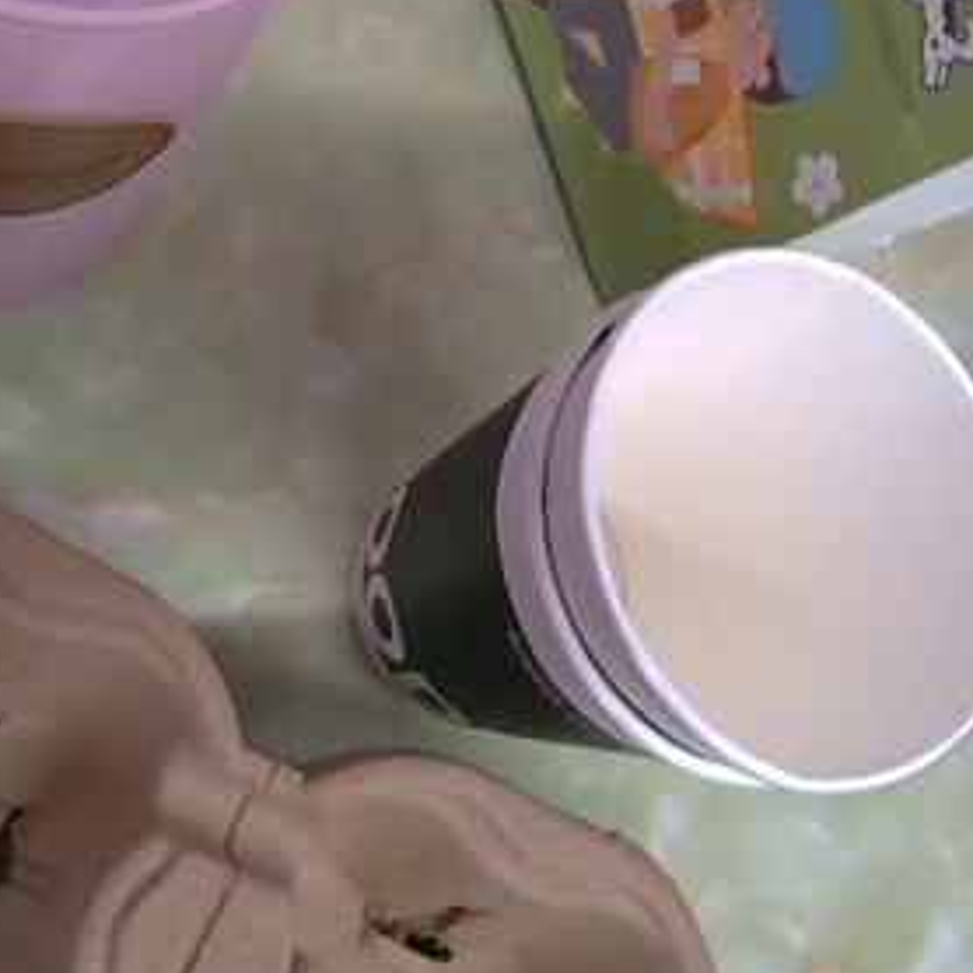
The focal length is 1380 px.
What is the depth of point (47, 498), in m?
0.306
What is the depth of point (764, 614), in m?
0.282
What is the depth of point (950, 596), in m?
0.242
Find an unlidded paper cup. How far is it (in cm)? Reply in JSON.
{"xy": [754, 579], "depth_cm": 28.7}
